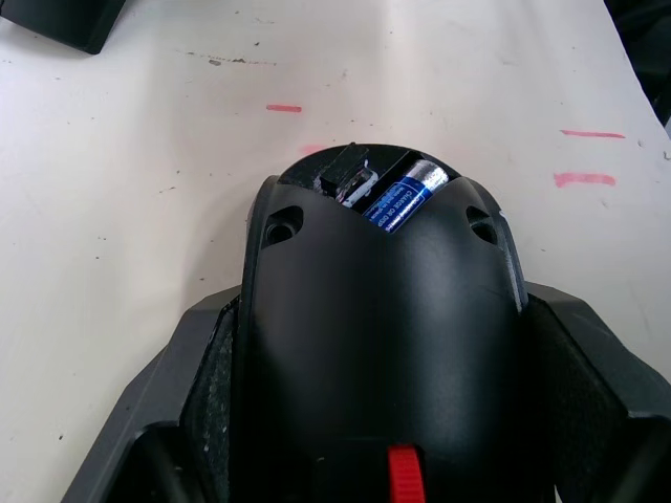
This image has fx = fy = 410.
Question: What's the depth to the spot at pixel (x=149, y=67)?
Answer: About 13.6 cm

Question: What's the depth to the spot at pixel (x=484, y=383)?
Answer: About 7.4 cm

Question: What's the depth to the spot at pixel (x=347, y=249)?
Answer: About 8.2 cm

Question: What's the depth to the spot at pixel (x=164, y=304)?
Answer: About 10.0 cm

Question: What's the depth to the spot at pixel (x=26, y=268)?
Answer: About 10.2 cm

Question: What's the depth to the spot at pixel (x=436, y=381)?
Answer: About 7.2 cm

